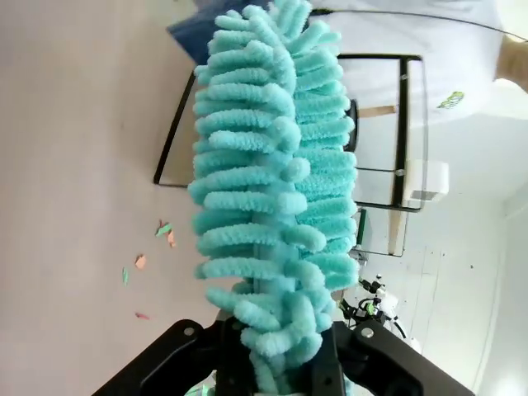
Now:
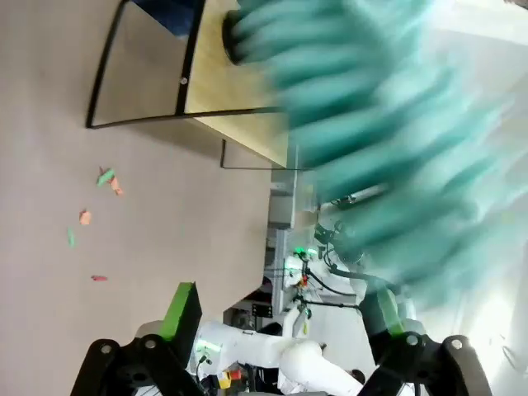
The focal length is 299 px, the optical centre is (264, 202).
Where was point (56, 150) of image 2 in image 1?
[126, 199]
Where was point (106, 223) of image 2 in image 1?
[157, 269]
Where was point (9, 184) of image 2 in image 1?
[82, 220]
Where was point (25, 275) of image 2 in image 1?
[80, 300]
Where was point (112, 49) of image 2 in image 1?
[183, 118]
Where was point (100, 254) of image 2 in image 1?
[147, 295]
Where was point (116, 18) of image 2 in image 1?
[188, 89]
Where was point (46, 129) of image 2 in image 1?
[120, 179]
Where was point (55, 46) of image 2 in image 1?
[136, 107]
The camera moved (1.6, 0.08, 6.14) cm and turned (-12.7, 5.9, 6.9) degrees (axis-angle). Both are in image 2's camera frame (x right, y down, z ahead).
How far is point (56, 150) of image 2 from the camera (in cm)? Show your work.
Same point in image 1: (126, 199)
Lens distortion: too large to triangulate
Depth ≈ 29.3 cm
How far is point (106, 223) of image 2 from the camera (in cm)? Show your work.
Same point in image 1: (157, 269)
Lens distortion: too large to triangulate
Depth ≈ 38.2 cm
